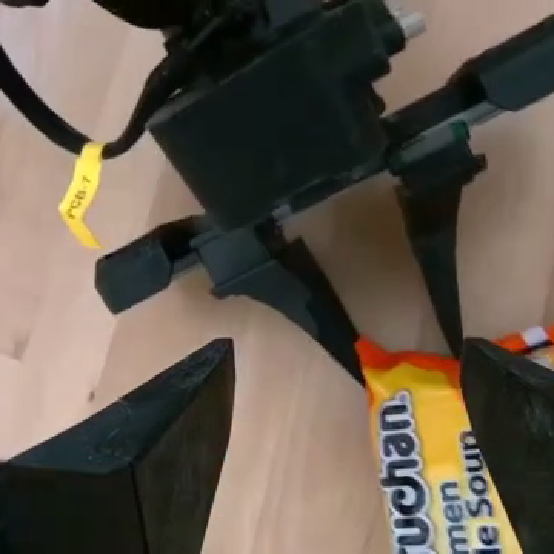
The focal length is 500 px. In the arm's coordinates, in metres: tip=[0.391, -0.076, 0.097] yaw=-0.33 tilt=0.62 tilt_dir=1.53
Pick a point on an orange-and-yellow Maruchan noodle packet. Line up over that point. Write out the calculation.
Orange-and-yellow Maruchan noodle packet: pixel (448, 517)
Going straight down, the gripper lands at: (382, 385)
Offset right in the image: about 0.022 m
Offset up in the image: about -0.045 m
Image right, in the arm's axes = (cos(yaw), sin(yaw)) = (cos(-0.33), sin(-0.33)) = (0.946, -0.324)
Image up, in the arm's axes = (-sin(yaw), cos(yaw)) = (0.324, 0.946)
Move = offset right * image right + offset up * image up = 0.022 * (0.946, -0.324) + (-0.045) * (0.324, 0.946) = (0.006, -0.050) m
Target = tip + move = (0.391, -0.076) + (0.006, -0.050) = (0.397, -0.126) m
Length of the move = sqrt(0.006^2 + (-0.050)^2) = 0.050 m
Lined up to begin with (within 0.02 m)? 0.050 >= 0.02, so no
